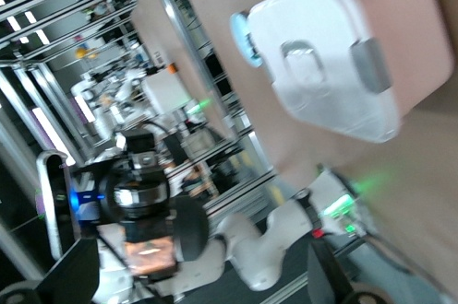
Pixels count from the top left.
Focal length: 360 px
What left-right shift would put the TCP in line with the white container @ (330, 52)? No need to be exact.
=> Right: 15 centimetres.
Approach-axis distance from fingertips to the white container @ (330, 52), please. No need to be exact.
=> 33 centimetres.
Is the white container @ (330, 52) higher or lower than the gripper's aim point in the wrist camera, and by what distance? No need to be exact.
=> Up: 11 centimetres.
